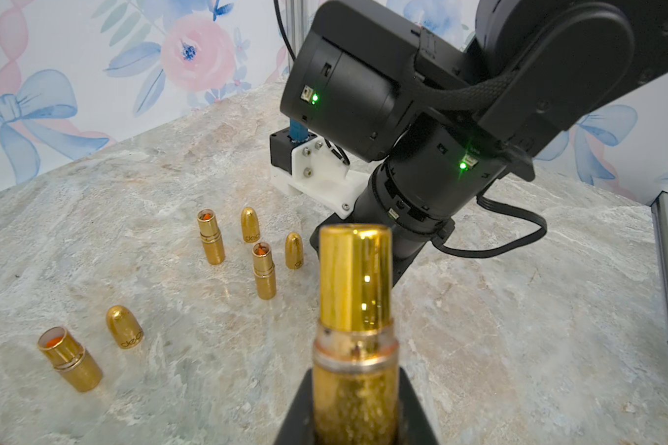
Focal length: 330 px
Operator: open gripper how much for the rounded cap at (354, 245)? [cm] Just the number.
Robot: 1.5
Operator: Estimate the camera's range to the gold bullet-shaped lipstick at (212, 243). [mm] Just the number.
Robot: 336
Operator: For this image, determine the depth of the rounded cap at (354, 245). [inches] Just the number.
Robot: 2.7
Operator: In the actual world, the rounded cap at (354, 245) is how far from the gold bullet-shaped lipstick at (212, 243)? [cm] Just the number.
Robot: 30.6
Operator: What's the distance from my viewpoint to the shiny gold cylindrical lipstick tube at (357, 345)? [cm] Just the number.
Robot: 6.5
